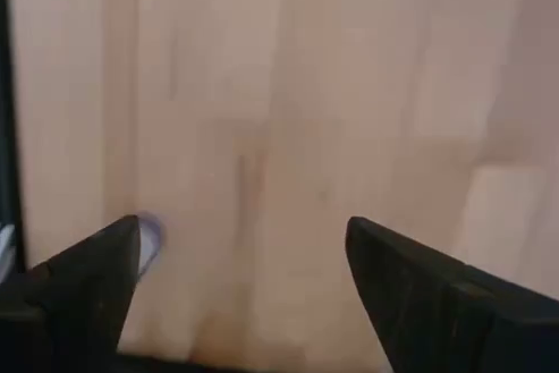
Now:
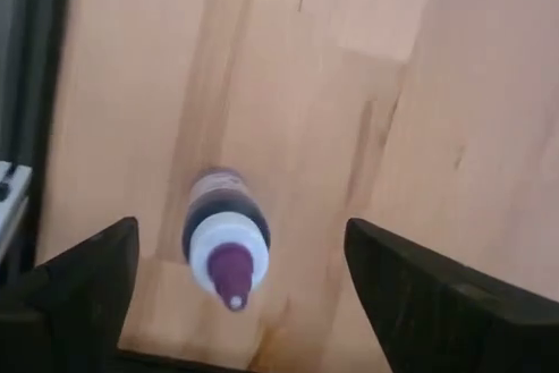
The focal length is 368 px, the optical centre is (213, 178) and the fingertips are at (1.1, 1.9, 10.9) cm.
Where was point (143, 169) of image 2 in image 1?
[85, 217]
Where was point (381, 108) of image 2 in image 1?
[251, 159]
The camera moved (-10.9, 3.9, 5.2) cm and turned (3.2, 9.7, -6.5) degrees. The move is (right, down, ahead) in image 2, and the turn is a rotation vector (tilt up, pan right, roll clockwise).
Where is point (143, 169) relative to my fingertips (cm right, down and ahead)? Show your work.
Match in image 1: (85, 217)
Lens distortion: small
With the camera's turn undone = (85, 217) rotated by (-3.2, -9.7, 6.5) degrees = (4, 222)
Disparity in x = 4 - 143 = -139 px
Pixels from centre = 4 - 213 = -209 px
Depth = (focal length * move right - pixels from centre * move ahead) / disparity = (368 * (-10.9) - (-209) * 5.2) / (-139) = (-4011.2 - (-1086.8)) / (-139) = -2924.4 / (-139) = 21.0 cm
Right of the camera = (x - centre x) * depth / focal length = (143 - 213) * 21.0 / 368 = -4.0 cm
Down from the camera = (y - centre y) * depth / focal length = (169 - 178) * 21.0 / 368 = -0.5 cm
Offset = (right, down, depth) - fingertips = (-4.0, -0.5, 21.0) - (1.1, 1.9, 10.9) = (-5.1, -2.4, 10.1) cm
Is that point where the fingertips would close? no
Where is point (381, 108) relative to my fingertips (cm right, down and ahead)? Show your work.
Match in image 1: (251, 159)
Lens distortion: small
With the camera's turn undone = (251, 159) rotated by (-3.2, -9.7, 6.5) degrees = (189, 180)
Disparity in x = 189 - 381 = -192 px
Pixels from centre = 189 - 213 = -24 px
Depth = (focal length * move right - pixels from centre * move ahead) / disparity = (368 * (-10.9) - (-24) * 5.2) / (-192) = (-4011.2 - (-124.8)) / (-192) = -3886.4 / (-192) = 20.2 cm
Right of the camera = (x - centre x) * depth / focal length = (381 - 213) * 20.2 / 368 = 9.2 cm
Down from the camera = (y - centre y) * depth / focal length = (108 - 178) * 20.2 / 368 = -3.8 cm
Offset = (right, down, depth) - fingertips = (9.2, -3.8, 20.2) - (1.1, 1.9, 10.9) = (8.1, -5.7, 9.3) cm
Is that point where the fingertips would close? no
